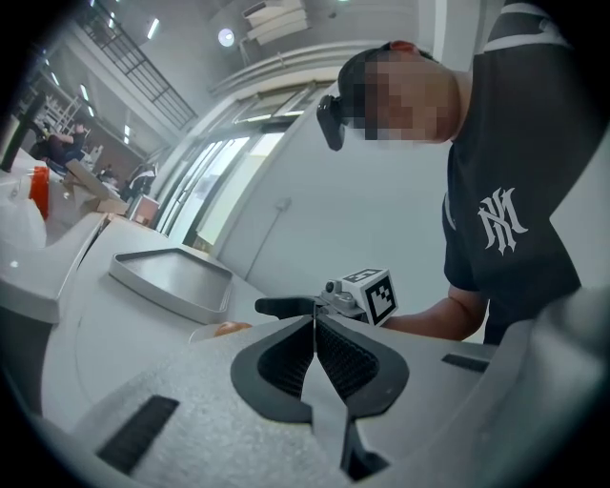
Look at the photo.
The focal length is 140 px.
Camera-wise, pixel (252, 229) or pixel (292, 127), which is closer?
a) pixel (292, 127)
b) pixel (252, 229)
b
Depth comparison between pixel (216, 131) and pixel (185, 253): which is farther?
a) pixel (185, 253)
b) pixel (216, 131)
b
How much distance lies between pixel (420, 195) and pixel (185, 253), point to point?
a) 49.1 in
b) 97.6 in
a
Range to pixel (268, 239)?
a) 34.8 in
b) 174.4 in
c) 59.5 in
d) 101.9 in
a
